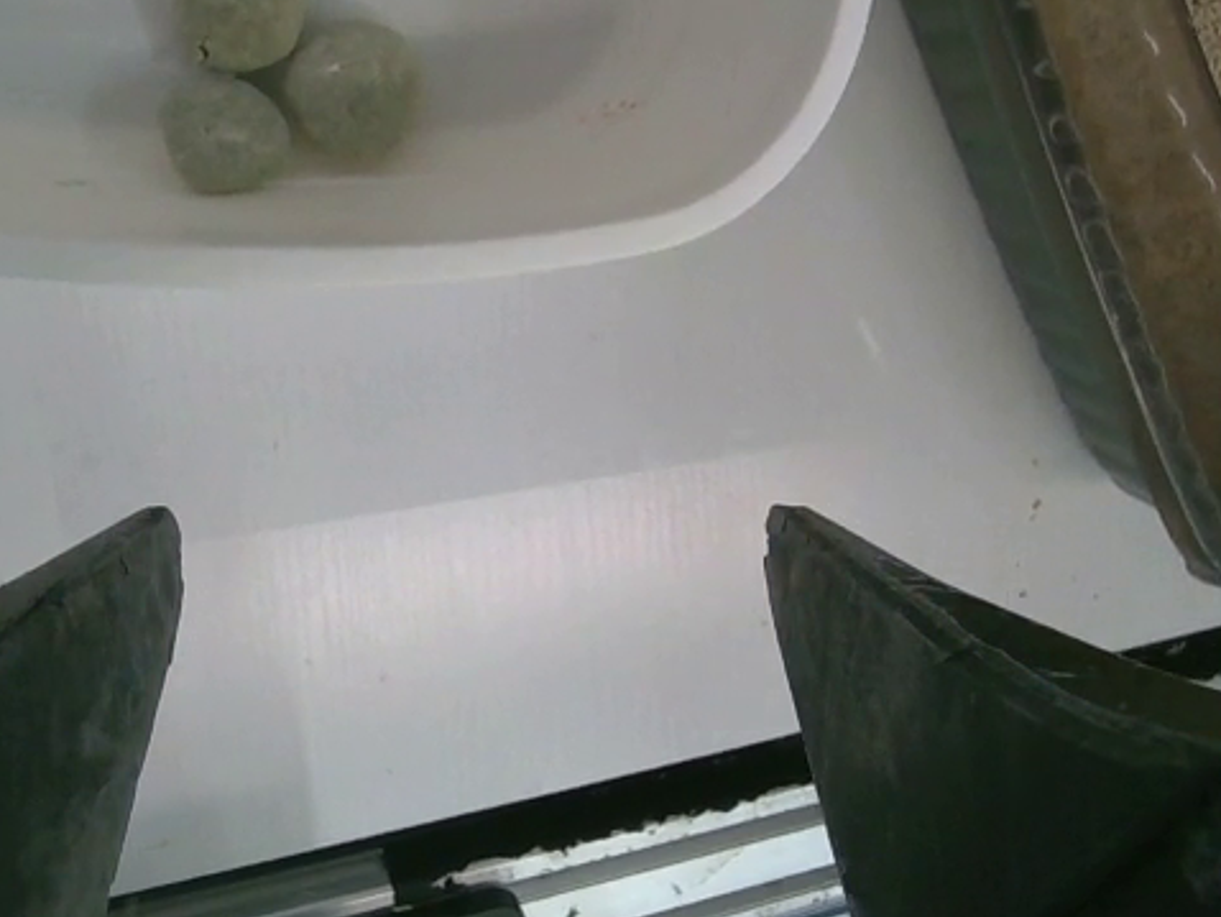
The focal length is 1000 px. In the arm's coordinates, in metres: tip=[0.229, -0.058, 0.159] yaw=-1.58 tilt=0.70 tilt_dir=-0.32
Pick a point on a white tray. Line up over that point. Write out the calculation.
White tray: at (785, 98)
Going straight down, the gripper lands at: (350, 364)
Error right in the picture ≈ 0.092 m
Error up in the picture ≈ 0.070 m
Picture right, in the arm's axes = (cos(yaw), sin(yaw)) = (cos(-1.58), sin(-1.58)) = (-0.009, -1.000)
Picture up, in the arm's axes = (-sin(yaw), cos(yaw)) = (1.000, -0.009)
Move = error right × picture right + error up × picture up = 0.092 × (-0.009, -1.000) + 0.070 × (1.000, -0.009) = (0.069, -0.093) m
Target = tip + move = (0.229, -0.058) + (0.069, -0.093) = (0.298, -0.151) m
Length of the move = √(0.069² + (-0.093)²) = 0.116 m
Lined up already (within 0.02 m)? 0.116 ≥ 0.02, so no
